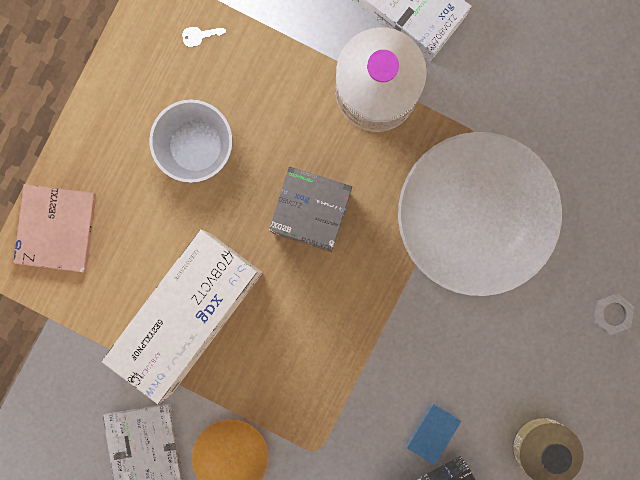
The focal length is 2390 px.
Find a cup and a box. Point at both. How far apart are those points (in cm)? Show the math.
Cup: pixel (190, 140), depth ≈ 255.3 cm
Box: pixel (54, 228), depth ≈ 252.8 cm
Difference in the image plane ≈ 17.1 cm
Depth difference = 255.3 - 252.8 = 2.5 cm
Distance = √(difference in the image plane² + depth difference²) = √(17.1² + 2.5²) = 17.3 cm
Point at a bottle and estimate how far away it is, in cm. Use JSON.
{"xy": [547, 450], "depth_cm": 238.4}
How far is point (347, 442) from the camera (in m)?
2.552
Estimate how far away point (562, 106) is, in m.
2.557
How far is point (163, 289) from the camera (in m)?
2.341
